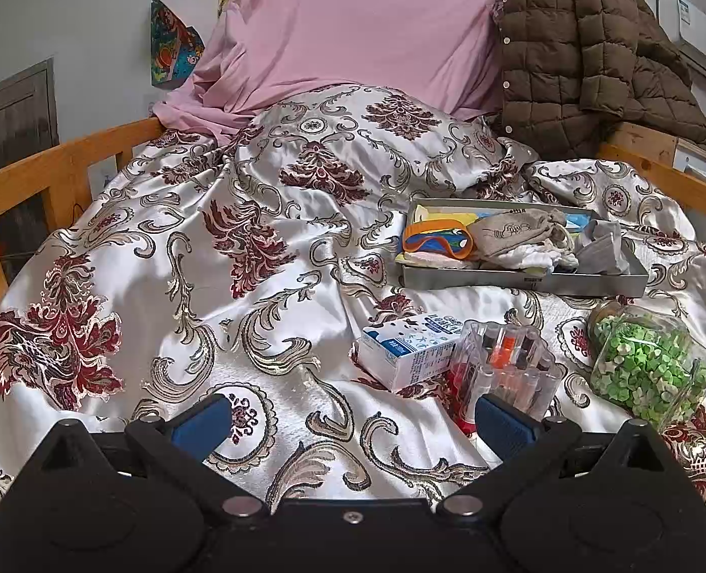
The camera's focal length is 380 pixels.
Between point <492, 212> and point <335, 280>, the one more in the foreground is point <335, 280>.
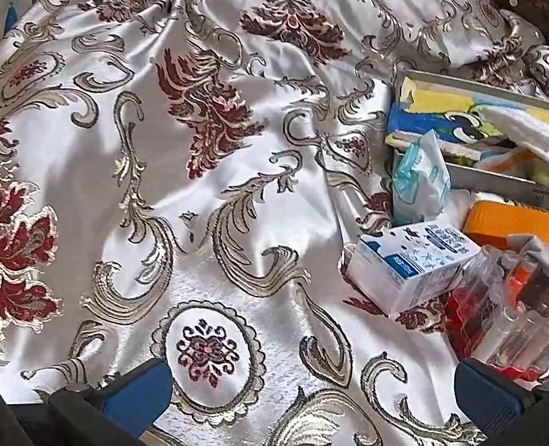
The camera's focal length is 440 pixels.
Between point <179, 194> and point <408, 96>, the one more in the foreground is point <179, 194>.
